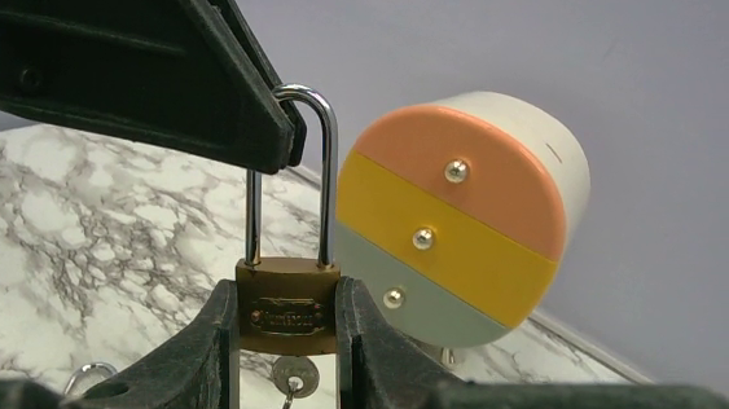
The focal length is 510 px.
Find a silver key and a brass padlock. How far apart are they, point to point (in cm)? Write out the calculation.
Silver key: pixel (295, 374), depth ≈ 15.4 cm
Brass padlock: pixel (284, 293), depth ≈ 14.2 cm
Gap in the image plane ≈ 2.6 cm
Depth gap = 15.4 − 14.2 = 1.2 cm
Straight-line distance = √(gap in the image plane² + depth gap²) = √(2.6² + 1.2²) = 2.9 cm
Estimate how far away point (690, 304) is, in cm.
58.6
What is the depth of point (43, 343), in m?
0.437
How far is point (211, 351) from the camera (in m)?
0.091
